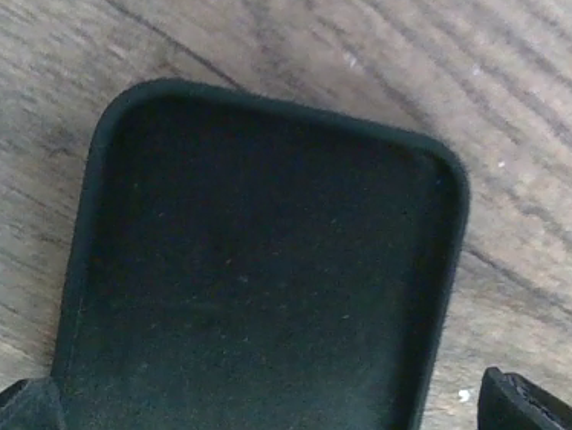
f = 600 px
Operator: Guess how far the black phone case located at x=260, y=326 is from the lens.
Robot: 127 millimetres
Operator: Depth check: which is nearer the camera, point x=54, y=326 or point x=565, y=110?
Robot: point x=54, y=326
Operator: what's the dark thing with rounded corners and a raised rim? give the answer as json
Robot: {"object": "shallow black tray or case"}
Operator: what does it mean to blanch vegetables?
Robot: boil briefly, then cool in ice water
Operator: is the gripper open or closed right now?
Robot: it looks open, with its two dark fingertips wide apart at the bottom corners.
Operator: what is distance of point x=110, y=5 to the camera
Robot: 110 millimetres
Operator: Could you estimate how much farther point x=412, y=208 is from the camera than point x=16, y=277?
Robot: 21 millimetres
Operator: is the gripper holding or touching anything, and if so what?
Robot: it doesn't seem to be holding anything.
